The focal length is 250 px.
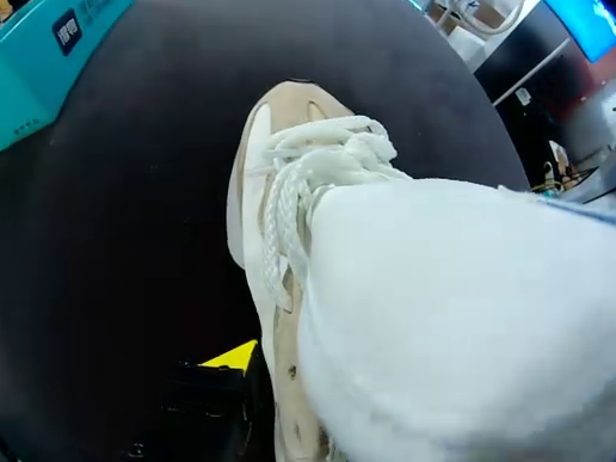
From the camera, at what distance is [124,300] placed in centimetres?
13.5

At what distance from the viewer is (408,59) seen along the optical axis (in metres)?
0.287

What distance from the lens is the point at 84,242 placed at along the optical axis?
0.136 meters

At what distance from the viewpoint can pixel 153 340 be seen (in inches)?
5.23

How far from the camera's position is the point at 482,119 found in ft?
0.958

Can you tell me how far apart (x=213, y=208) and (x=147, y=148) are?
82 mm

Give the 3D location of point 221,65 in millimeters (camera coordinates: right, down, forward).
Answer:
(-85, -173, 208)

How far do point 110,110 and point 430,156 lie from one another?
1.062ft

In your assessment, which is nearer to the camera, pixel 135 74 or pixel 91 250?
pixel 91 250

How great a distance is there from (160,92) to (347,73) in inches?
7.74

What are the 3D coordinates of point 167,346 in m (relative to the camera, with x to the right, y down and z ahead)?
(-0.092, 0.075, 0.134)

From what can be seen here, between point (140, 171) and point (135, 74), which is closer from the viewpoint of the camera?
point (140, 171)

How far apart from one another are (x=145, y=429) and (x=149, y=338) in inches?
2.95

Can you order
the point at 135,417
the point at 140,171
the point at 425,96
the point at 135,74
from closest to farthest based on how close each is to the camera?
1. the point at 135,417
2. the point at 140,171
3. the point at 135,74
4. the point at 425,96

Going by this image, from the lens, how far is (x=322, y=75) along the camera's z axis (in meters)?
0.230

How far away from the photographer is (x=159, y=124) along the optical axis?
0.577ft

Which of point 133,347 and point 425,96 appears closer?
point 133,347

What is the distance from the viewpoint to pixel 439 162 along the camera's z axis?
0.760 ft

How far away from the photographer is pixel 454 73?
316mm

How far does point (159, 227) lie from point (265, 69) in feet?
0.602

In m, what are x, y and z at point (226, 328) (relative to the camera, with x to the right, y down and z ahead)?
(-0.052, 0.063, 0.147)

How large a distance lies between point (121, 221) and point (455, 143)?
1.118ft

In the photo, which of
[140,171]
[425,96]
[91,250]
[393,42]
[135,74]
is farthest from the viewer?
[393,42]
